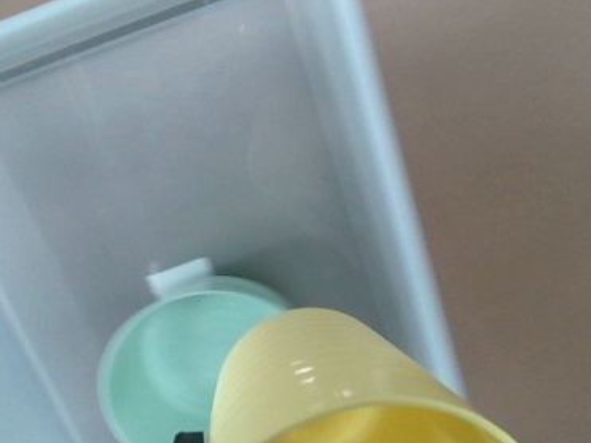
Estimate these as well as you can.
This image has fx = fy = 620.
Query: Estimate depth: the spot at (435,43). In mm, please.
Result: 309 millimeters.
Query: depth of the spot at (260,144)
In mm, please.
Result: 320 millimeters.
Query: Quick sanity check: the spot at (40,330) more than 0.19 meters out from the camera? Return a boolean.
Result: True
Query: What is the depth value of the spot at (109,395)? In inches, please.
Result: 12.6 inches.
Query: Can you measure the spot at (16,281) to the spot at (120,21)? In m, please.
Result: 0.158 meters.
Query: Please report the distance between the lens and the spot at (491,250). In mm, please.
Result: 346 millimeters.
